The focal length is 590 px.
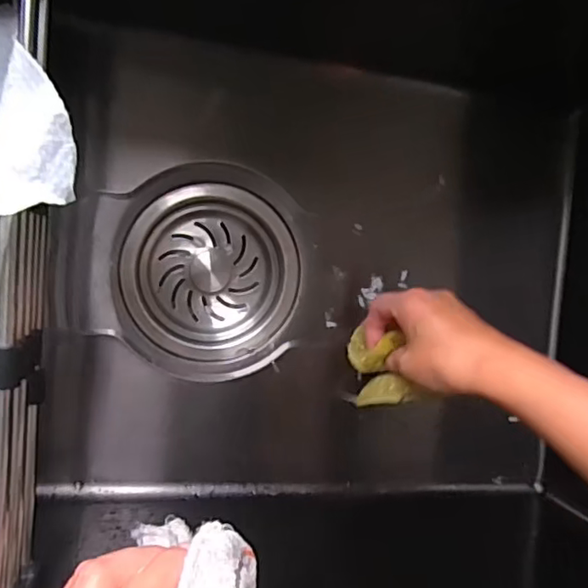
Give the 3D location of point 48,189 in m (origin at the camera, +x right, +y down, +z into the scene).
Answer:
(-0.098, -0.042, 0.237)

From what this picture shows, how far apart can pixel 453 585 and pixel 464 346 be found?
0.29m

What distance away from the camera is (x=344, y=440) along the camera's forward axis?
78.4 centimetres

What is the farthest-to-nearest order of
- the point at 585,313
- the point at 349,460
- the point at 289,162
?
the point at 349,460 > the point at 289,162 > the point at 585,313

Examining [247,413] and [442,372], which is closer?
[442,372]

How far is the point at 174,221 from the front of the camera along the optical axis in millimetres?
476

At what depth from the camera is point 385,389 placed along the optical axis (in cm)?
46.5

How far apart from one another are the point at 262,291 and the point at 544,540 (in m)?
0.34

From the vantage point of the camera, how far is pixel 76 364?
1.873ft

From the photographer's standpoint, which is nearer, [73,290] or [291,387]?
[73,290]

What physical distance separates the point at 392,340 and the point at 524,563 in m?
0.26

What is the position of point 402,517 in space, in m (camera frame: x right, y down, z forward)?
(0.101, 0.208, 0.549)

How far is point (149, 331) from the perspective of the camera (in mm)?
461

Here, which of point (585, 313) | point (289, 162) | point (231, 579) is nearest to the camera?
point (231, 579)

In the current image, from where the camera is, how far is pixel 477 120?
0.61 m

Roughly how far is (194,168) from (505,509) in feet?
1.36

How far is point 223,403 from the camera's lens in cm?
78.0

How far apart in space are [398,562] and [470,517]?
0.08 meters

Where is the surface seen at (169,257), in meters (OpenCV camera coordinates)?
(-0.104, -0.031, 0.494)

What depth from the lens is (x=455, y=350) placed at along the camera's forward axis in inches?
14.48

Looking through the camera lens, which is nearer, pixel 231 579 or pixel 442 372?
pixel 231 579

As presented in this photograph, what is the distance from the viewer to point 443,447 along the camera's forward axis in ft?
2.60

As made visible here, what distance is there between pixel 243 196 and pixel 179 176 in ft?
0.17
